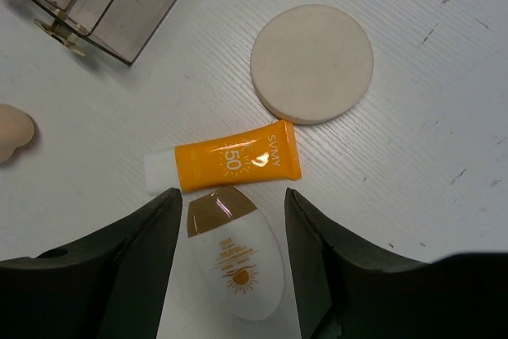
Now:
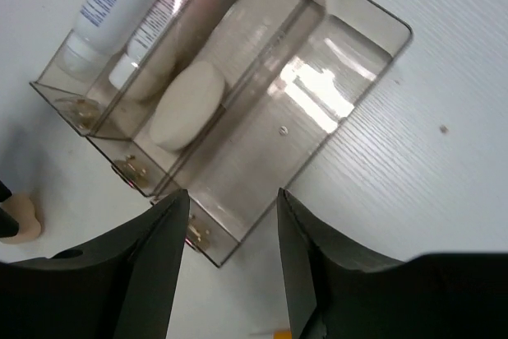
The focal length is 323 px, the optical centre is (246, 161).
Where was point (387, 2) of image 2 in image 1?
out of view
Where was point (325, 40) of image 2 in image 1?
out of view
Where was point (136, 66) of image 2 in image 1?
out of view
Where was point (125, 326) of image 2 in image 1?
on the gripper
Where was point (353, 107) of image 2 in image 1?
out of view
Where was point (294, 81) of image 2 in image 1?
out of view
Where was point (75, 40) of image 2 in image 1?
out of view
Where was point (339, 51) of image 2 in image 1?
out of view
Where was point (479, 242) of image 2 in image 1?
[388, 11]
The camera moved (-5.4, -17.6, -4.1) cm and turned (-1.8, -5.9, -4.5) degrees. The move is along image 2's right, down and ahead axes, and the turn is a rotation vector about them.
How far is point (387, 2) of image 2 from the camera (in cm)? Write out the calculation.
In image 1: out of view, so can't triangulate
Depth by eye ≈ 28.0 cm
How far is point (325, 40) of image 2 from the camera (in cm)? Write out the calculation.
In image 1: out of view, so can't triangulate
Depth by eye ≈ 29.3 cm
